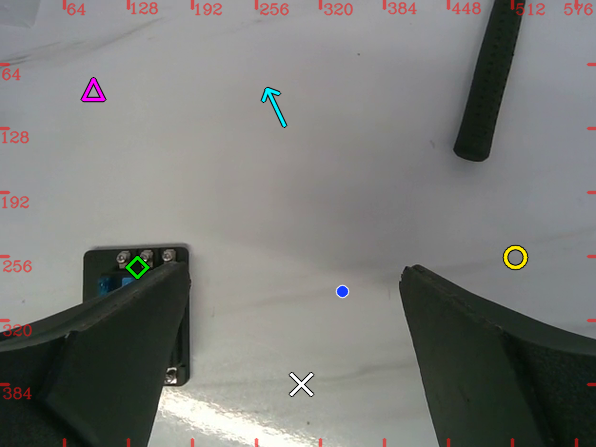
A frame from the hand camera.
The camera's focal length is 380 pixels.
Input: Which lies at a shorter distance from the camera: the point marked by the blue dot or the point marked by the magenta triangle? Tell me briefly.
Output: Should be the point marked by the blue dot.
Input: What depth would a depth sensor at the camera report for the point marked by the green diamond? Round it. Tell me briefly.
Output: Depth: 24 cm.
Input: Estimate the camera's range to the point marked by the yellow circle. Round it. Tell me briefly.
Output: Approximately 21 cm.
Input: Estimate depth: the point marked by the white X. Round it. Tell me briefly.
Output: 22 cm from the camera.
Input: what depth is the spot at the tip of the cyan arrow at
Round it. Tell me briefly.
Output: 24 cm or so.
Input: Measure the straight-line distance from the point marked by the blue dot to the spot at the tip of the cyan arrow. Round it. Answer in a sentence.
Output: I'd say 14 cm.
